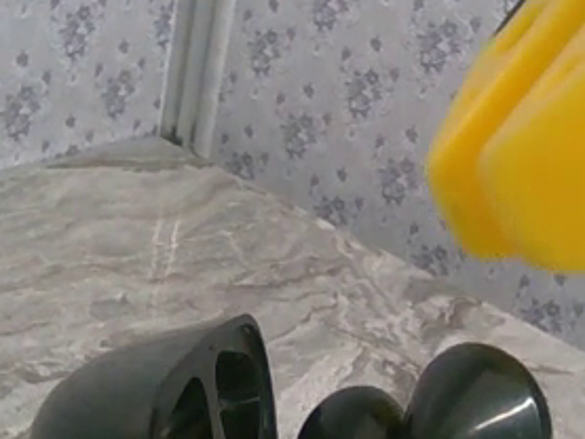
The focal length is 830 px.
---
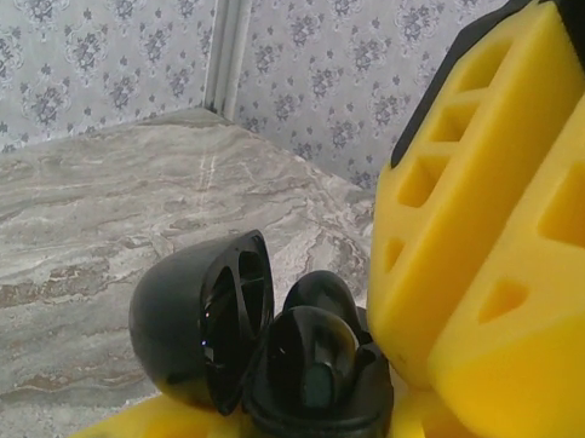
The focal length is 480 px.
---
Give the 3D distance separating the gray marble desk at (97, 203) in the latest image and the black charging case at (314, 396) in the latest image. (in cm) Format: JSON {"result_cm": 51.1}
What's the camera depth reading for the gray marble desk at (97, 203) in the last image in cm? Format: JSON {"result_cm": 52.1}
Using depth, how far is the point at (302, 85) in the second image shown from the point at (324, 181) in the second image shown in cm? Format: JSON {"result_cm": 19.4}
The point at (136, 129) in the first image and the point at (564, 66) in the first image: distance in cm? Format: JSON {"result_cm": 80.0}
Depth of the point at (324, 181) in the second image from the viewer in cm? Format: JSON {"result_cm": 68.3}
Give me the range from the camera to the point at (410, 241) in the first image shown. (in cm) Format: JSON {"result_cm": 79.0}
